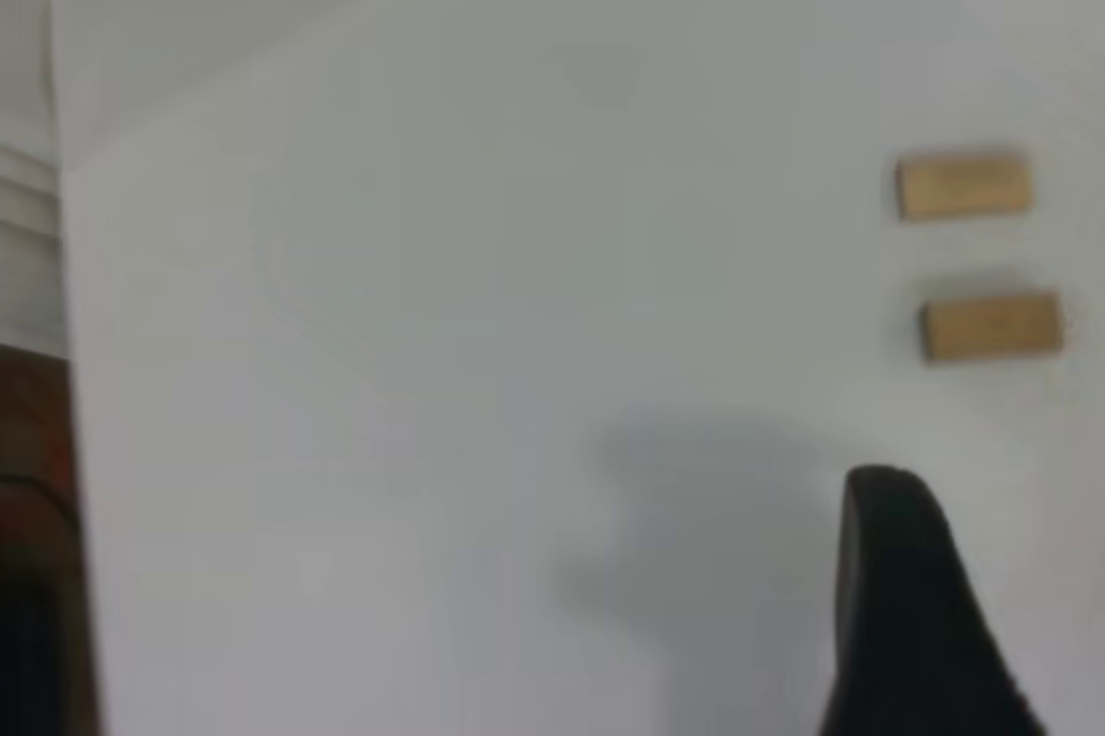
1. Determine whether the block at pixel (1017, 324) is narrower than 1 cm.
No
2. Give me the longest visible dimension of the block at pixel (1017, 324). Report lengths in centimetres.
6.0 cm
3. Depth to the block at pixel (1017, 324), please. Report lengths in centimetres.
55.8 cm
